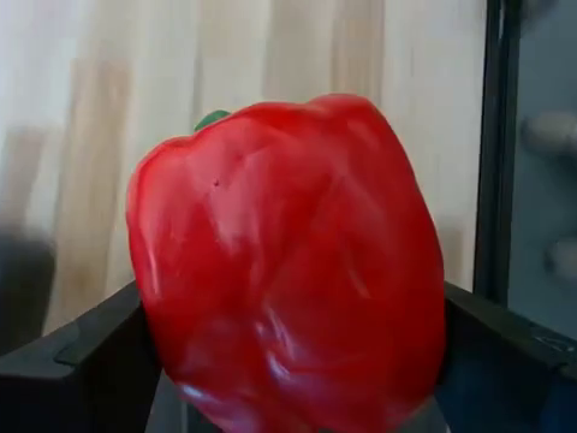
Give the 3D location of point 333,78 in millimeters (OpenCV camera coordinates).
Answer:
(29, -91, 260)

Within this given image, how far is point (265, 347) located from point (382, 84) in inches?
8.97

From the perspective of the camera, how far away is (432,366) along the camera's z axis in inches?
3.18

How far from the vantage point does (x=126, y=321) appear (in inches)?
2.86

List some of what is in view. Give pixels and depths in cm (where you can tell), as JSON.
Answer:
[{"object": "bright red pepper", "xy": [289, 265], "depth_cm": 7.1}, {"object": "green stem", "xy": [213, 118]}]

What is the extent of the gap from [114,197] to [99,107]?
2.51 inches

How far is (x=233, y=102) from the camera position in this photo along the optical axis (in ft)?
0.85

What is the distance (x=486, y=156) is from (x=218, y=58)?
18.6cm

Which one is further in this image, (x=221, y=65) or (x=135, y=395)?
(x=221, y=65)

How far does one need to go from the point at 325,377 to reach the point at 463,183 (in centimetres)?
21.8

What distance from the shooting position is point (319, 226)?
0.235ft

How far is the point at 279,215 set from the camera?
2.78 inches

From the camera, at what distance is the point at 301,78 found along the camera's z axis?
260 mm

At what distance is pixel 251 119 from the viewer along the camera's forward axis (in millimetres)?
77

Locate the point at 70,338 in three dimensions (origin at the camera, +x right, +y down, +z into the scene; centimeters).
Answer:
(-3.8, 2.1, 6.4)

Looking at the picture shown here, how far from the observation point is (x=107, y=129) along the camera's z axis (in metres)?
0.26

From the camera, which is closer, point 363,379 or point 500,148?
point 363,379
